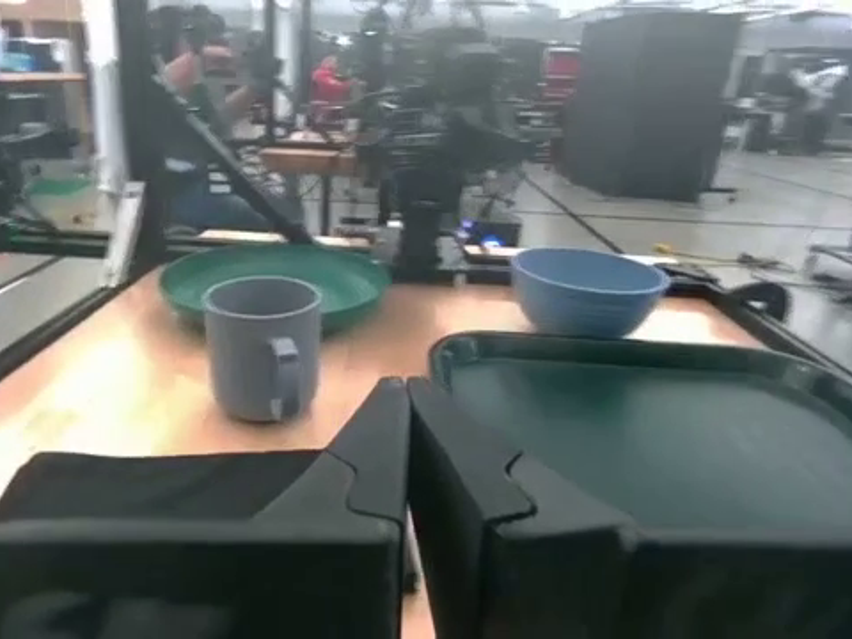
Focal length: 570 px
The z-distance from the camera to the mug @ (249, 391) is 40.6 cm.
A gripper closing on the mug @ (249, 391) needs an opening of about 7.9 cm.
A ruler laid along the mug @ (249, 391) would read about 11.6 cm.
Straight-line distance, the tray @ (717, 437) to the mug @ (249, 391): 34.9 cm.
